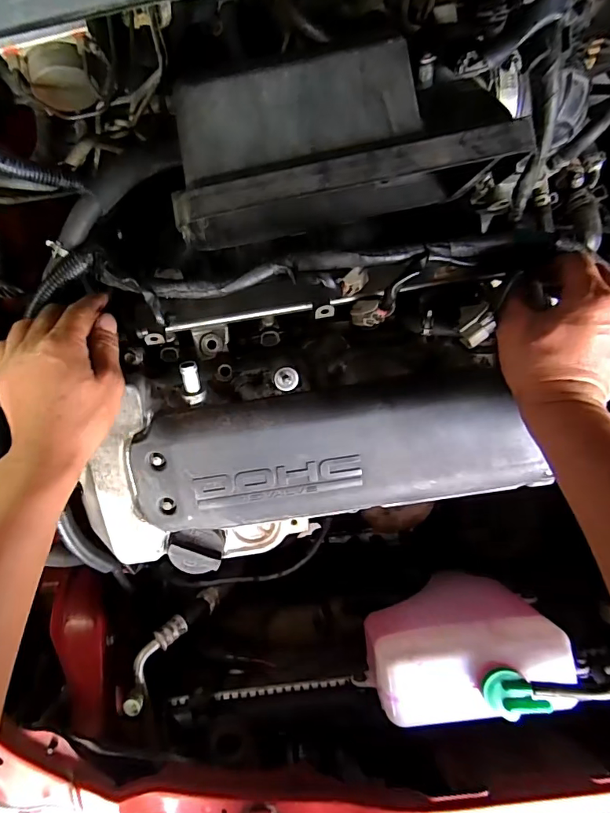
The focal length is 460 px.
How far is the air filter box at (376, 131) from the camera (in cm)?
35.2
